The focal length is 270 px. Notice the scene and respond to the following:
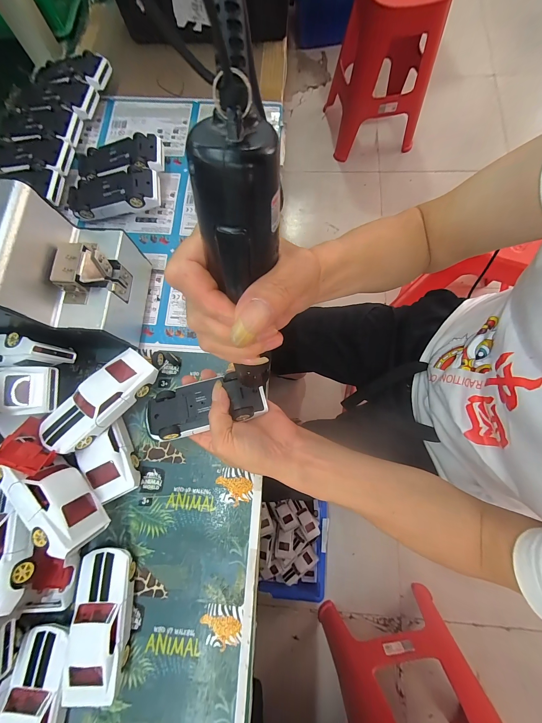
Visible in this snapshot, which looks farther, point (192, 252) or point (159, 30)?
point (159, 30)

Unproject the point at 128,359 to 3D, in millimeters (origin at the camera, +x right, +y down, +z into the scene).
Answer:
(-169, -3, 322)

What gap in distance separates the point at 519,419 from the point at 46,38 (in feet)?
2.94

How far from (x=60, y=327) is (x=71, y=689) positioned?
353 millimetres

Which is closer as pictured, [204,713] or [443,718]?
[204,713]

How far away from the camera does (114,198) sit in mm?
380

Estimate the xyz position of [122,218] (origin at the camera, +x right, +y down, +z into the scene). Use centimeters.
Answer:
(-22.6, -21.8, 41.0)

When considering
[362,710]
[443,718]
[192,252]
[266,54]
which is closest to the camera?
[192,252]

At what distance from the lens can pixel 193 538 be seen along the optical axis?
1.026ft

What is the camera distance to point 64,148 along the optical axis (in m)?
0.41

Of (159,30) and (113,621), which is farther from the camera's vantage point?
(159,30)

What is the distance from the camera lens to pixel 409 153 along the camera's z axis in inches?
52.97

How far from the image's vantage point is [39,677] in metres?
0.27

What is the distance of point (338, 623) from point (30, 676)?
0.89 metres

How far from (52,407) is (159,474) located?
0.467 feet

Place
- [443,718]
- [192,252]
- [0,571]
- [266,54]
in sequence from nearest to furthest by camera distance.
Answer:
1. [192,252]
2. [0,571]
3. [266,54]
4. [443,718]

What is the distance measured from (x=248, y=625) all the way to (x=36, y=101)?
0.80 m

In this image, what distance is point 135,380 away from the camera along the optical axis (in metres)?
0.31

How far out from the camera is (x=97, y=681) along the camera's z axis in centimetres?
26.1

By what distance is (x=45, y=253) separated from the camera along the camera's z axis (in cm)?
28.3

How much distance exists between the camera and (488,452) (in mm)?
323

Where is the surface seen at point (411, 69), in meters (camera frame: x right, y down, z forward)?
(0.628, -1.303, 1.205)

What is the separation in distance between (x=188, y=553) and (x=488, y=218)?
0.47 meters
